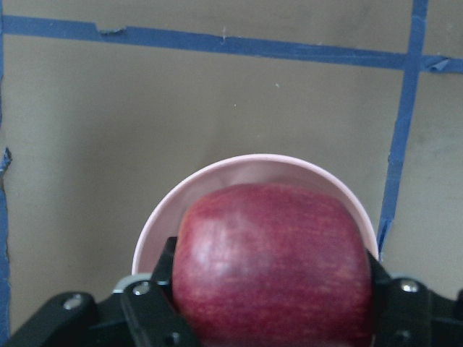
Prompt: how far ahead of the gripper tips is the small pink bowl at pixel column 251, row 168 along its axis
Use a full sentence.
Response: To be level with the small pink bowl at pixel column 251, row 168, the gripper must still advance 3.0 centimeters.

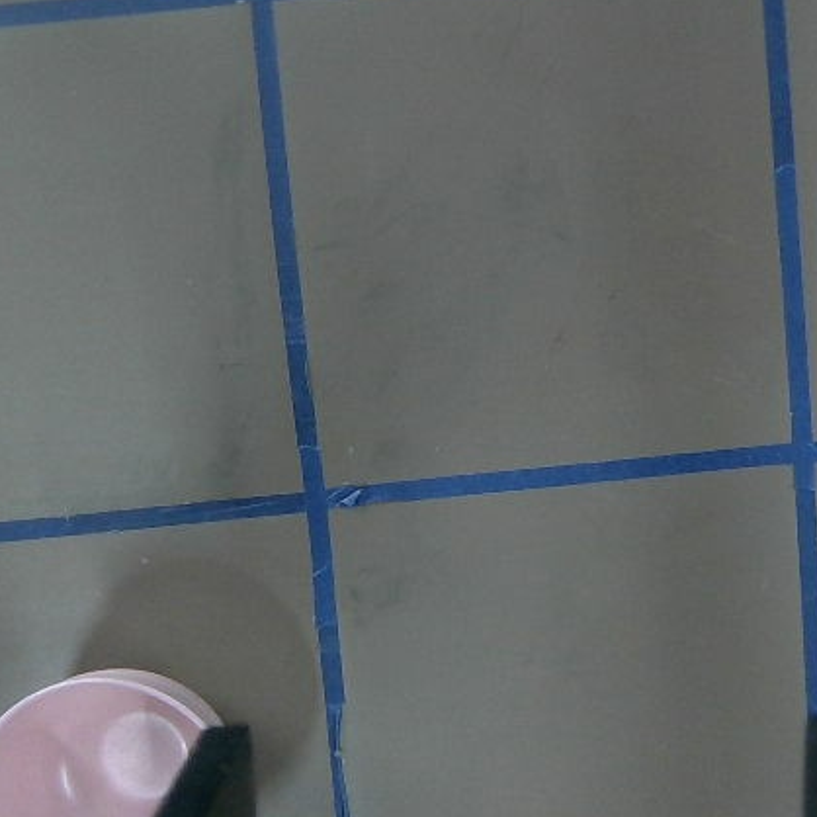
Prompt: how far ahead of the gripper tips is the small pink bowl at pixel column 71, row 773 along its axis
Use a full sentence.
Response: To be level with the small pink bowl at pixel column 71, row 773, the gripper must still advance 27.0 centimeters.

